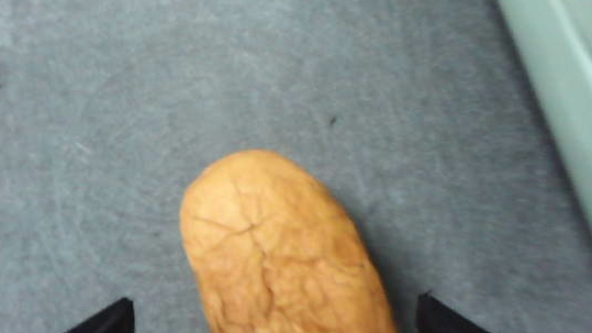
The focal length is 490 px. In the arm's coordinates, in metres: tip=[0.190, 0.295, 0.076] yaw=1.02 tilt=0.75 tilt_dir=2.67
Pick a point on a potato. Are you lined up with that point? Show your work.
Potato: pixel (290, 300)
Where the gripper would land if it went straight down: (279, 316)
Gap right in the image ≈ 0.003 m
Gap up in the image ≈ 0.004 m
Image right, in the arm's axes = (cos(yaw), sin(yaw)) = (cos(1.02), sin(1.02)) = (0.523, 0.852)
Image up, in the arm's axes = (-sin(yaw), cos(yaw)) = (-0.852, 0.523)
Move = gap right × image right + gap up × image up = 0.003 × (0.523, 0.852) + 0.004 × (-0.852, 0.523) = (-0.002, 0.005) m
Goal = tip + move = (0.190, 0.295) + (-0.002, 0.005) = (0.188, 0.300) m
Length of the move = √((-0.002)² + 0.005²) = 0.005 m
Lined up (within 0.02 m)? 0.005 < 0.02, so yes
